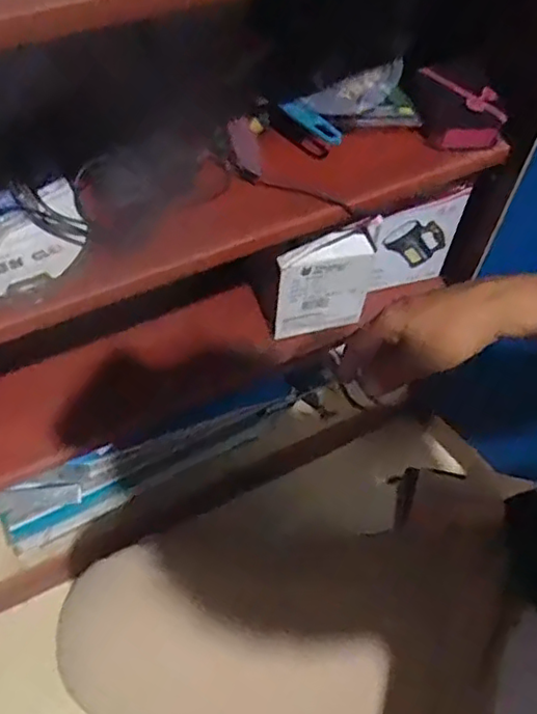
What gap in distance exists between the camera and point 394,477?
1025 millimetres

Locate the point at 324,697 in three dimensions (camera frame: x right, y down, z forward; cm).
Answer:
(3.8, 23.3, 47.1)

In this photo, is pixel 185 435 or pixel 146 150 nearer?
pixel 146 150

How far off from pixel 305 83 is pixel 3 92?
0.29 meters

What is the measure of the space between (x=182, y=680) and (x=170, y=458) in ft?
1.40

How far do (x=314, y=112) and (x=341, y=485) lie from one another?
649mm

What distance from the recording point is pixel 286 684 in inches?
18.68

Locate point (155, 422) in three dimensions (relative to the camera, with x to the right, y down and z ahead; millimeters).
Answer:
(-154, 87, 880)

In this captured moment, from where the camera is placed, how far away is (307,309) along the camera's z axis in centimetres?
75.7

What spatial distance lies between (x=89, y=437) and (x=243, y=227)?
0.41 meters

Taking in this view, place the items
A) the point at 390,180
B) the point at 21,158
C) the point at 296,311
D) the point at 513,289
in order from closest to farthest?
the point at 513,289 < the point at 21,158 < the point at 390,180 < the point at 296,311

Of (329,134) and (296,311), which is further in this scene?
(296,311)

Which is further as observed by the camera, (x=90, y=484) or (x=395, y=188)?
(x=90, y=484)

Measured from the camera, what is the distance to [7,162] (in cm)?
55.6

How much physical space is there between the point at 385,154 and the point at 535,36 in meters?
0.20

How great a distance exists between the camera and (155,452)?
88.5 centimetres

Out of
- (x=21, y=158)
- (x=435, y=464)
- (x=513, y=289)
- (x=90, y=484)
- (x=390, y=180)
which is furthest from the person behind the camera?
(x=435, y=464)

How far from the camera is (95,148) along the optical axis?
1.846 feet

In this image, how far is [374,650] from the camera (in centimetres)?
46.5

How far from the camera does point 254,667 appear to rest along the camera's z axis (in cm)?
47.9

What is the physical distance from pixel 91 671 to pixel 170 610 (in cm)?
7.6

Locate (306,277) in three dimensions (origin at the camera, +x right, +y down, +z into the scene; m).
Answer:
(0.043, -0.090, 0.711)

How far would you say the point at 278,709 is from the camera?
1.580 ft
